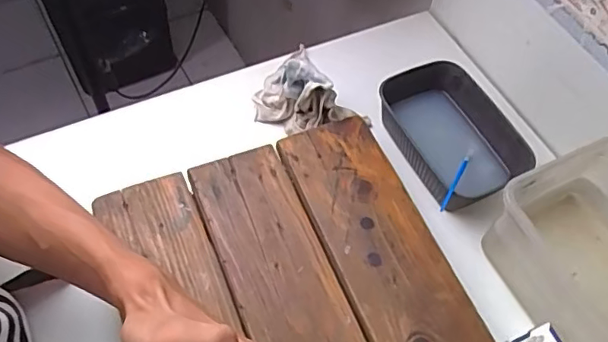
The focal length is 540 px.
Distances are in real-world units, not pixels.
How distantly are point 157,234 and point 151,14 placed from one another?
1206 mm

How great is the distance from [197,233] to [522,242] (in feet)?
0.995

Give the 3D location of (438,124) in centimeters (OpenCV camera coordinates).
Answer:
(16.2, -5.7, 65.5)

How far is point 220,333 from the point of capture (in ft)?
0.889

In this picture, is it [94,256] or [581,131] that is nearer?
[94,256]

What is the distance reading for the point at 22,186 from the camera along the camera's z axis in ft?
1.305

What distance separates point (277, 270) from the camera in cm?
48.2

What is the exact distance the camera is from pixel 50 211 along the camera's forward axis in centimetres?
38.4

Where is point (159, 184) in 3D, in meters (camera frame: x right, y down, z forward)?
(-0.139, 0.013, 0.522)

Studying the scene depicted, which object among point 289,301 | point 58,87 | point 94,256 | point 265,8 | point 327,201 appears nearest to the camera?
point 94,256

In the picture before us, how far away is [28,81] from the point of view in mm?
1732

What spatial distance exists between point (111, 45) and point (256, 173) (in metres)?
1.285

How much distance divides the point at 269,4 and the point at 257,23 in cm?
13.6

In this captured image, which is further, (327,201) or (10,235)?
(327,201)

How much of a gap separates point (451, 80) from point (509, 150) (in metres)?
0.107

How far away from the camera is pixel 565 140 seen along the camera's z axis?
600 millimetres

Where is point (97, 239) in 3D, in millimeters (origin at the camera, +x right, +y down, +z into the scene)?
(-141, 47, 371)

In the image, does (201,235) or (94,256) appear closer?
(94,256)

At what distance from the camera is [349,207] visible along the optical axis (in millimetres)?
530

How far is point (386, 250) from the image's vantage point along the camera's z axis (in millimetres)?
500

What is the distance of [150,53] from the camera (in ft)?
5.570

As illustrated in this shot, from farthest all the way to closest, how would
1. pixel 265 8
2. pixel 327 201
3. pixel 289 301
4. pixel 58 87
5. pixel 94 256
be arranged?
pixel 58 87 → pixel 265 8 → pixel 327 201 → pixel 289 301 → pixel 94 256

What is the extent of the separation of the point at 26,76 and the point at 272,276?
156.5cm
